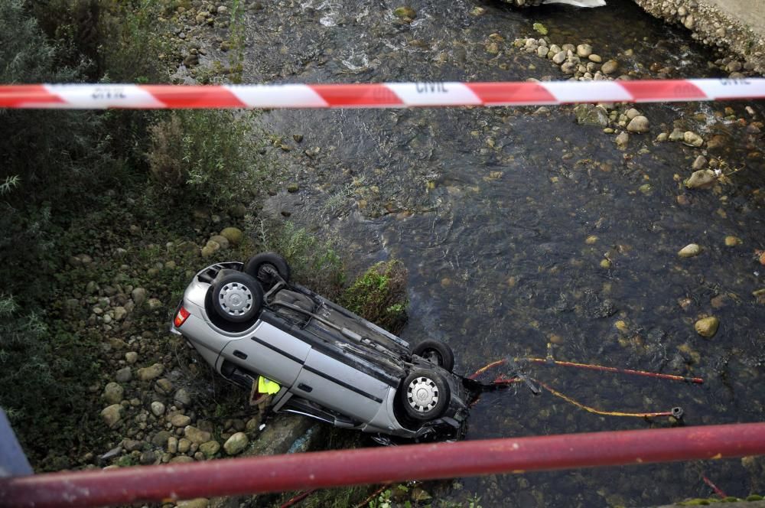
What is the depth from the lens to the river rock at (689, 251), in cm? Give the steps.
Opposite edges: (677, 254), (700, 248)
Real size parallel to the image plane ~ 27.4 cm
Apparent size = sqrt((700 - 677)**2 + (254 - 248)**2) = 24 px
Focal length ~ 750 px
Depth = focal length * real size / apparent size = 750 * 27.4 / 24 = 856.2 cm
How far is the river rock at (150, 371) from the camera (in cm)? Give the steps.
Opposite edges: (137, 376), (164, 367)
Real size parallel to the image plane ~ 22.8 cm
Apparent size = sqrt((164 - 137)**2 + (376 - 367)**2) = 28 px
Depth = focal length * real size / apparent size = 750 * 22.8 / 28 = 610.7 cm
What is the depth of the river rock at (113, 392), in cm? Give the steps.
Opposite edges: (113, 381), (113, 403)
Real size parallel to the image plane ~ 17.2 cm
Apparent size = 403 - 381 = 22 px
Depth = focal length * real size / apparent size = 750 * 17.2 / 22 = 586.4 cm
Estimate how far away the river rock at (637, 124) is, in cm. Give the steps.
Opposite edges: (626, 125), (649, 125)
Real size parallel to the image plane ~ 31.1 cm
Apparent size = 649 - 626 = 23 px
Depth = focal length * real size / apparent size = 750 * 31.1 / 23 = 1014.1 cm
